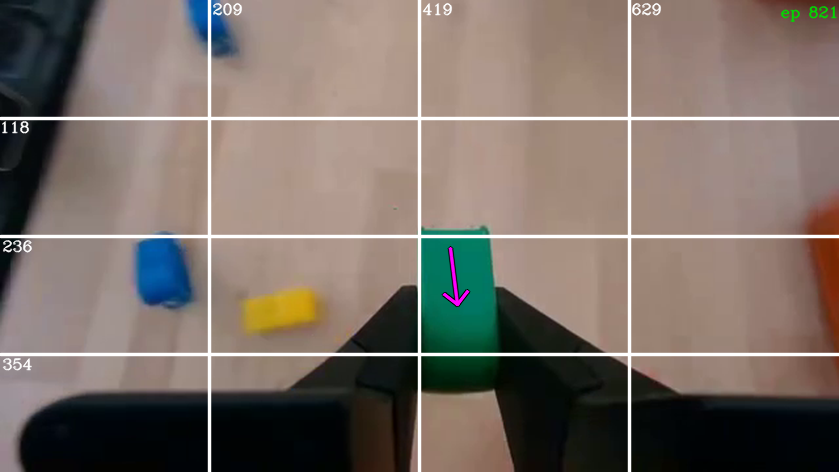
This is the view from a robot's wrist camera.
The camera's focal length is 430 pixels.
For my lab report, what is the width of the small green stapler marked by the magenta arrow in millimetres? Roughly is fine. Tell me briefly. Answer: Around 16 mm across.
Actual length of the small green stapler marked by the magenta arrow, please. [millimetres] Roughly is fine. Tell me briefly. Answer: 36 mm or so.
